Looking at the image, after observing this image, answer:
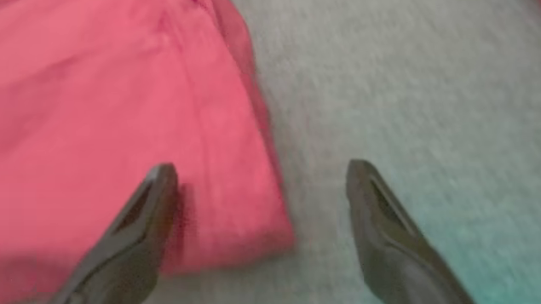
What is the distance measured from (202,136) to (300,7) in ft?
0.24

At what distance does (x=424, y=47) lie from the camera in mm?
131

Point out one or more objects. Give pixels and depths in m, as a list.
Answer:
- garment [7,167]: 0.130 m

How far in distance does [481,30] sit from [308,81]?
0.06 meters

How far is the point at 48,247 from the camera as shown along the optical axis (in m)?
0.11

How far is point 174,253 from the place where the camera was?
99 millimetres

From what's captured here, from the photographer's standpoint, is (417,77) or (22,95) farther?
(22,95)

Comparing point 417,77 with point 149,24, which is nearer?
point 417,77

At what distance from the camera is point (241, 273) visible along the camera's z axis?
3.89 inches

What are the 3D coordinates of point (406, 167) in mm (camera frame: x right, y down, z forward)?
(34, 4, 107)

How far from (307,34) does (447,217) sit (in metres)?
0.08

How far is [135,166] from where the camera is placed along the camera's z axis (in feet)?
0.39

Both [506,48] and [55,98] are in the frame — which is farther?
[55,98]

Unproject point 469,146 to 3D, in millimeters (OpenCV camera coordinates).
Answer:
(50, -2, 107)

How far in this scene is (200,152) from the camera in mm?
115

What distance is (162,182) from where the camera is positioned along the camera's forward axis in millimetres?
98

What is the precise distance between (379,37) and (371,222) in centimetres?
7.5

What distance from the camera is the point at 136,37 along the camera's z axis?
159 millimetres
